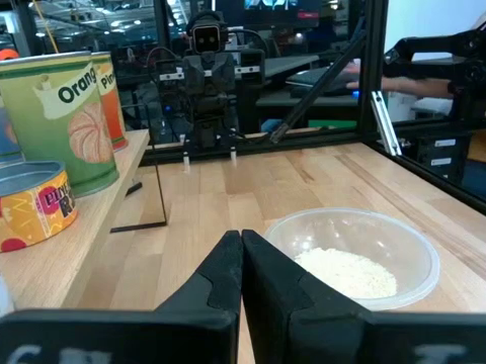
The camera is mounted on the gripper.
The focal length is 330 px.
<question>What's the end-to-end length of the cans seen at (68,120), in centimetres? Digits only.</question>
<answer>9.7</answer>
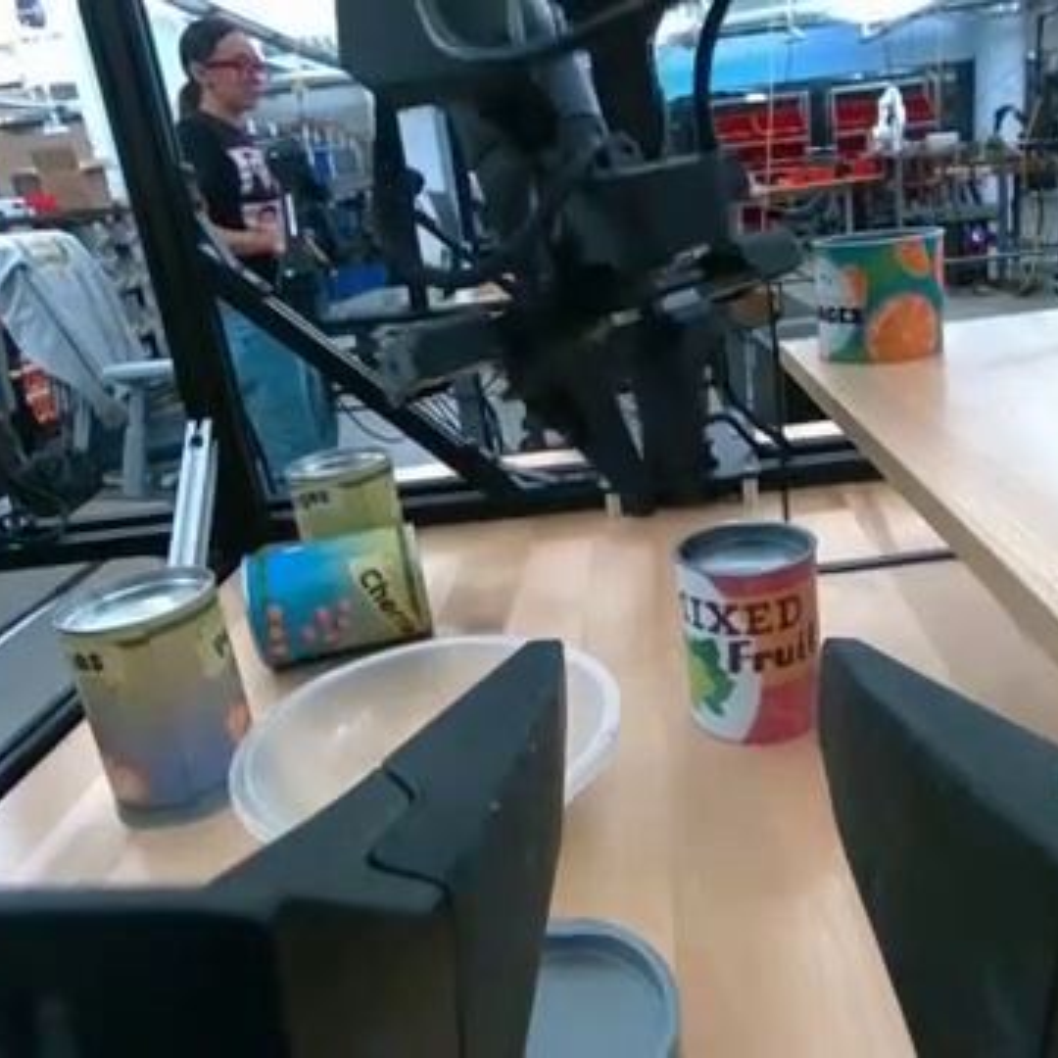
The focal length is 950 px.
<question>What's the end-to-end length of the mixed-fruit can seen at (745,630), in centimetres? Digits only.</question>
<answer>10.3</answer>
